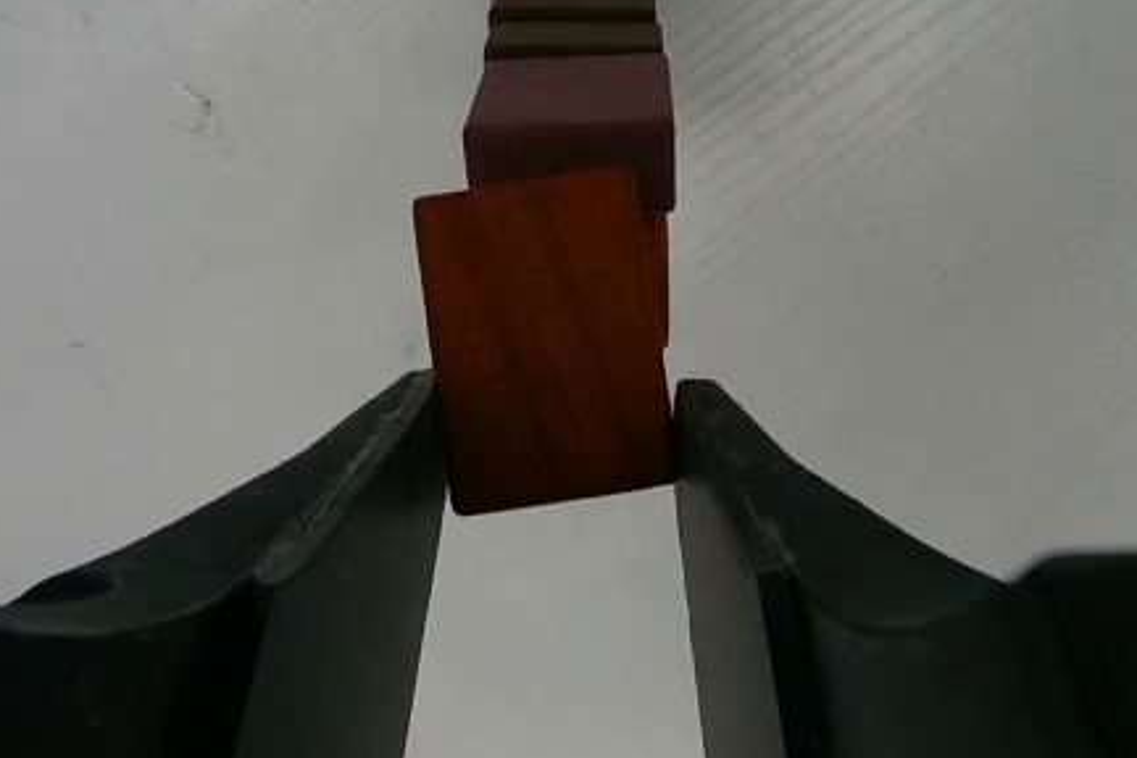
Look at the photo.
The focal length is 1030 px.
straight-line distance the dark-brown block at (519, 38) to the rectangular block at (538, 290)	56 mm
longest extent of the rectangular block at (538, 290)	43 mm
the rectangular block at (538, 290) real width	30 mm
farther from lens, the dark-brown block at (519, 38) or the rectangular block at (538, 290)	The dark-brown block
